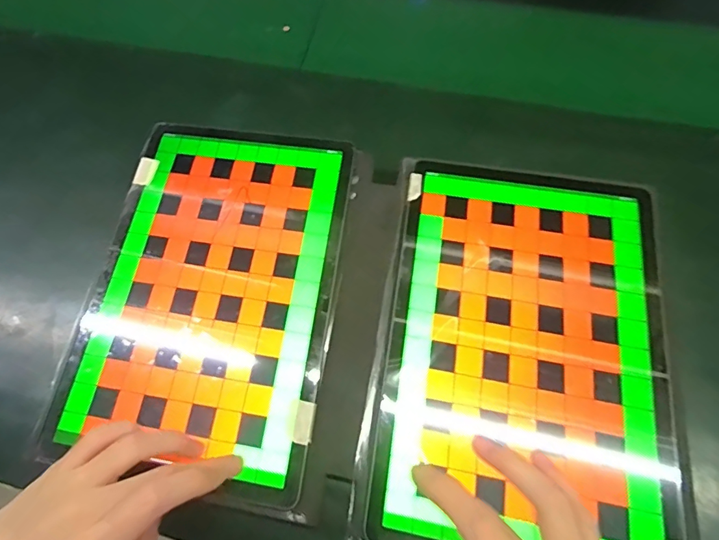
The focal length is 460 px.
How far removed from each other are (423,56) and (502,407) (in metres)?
0.394

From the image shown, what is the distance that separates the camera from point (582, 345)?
0.306 m

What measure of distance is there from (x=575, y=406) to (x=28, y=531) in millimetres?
300

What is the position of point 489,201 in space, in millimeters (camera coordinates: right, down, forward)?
(92, -51, 342)

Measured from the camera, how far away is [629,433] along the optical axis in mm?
290

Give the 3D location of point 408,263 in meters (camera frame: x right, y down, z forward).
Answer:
(0.033, -0.006, 0.324)

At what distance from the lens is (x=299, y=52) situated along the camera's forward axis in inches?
17.43

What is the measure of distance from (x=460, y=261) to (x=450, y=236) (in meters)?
0.019

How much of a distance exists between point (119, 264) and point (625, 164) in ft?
1.325

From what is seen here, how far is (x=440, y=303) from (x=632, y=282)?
0.413 feet

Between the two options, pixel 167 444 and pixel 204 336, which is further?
pixel 204 336

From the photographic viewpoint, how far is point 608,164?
396 millimetres

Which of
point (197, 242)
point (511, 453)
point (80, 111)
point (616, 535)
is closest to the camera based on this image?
point (511, 453)

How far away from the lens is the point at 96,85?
0.412 metres

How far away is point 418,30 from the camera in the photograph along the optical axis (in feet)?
1.673

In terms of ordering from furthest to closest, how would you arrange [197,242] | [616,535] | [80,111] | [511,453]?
[80,111] → [197,242] → [616,535] → [511,453]

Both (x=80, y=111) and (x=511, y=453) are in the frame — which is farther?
(x=80, y=111)

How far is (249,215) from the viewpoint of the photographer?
33.1 cm

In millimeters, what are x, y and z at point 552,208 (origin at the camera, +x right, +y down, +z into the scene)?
(135, -45, 341)

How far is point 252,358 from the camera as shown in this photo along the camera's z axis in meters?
0.296

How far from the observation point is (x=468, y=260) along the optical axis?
32.5 centimetres

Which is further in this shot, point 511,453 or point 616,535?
point 616,535

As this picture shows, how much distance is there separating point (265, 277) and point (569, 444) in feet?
0.695
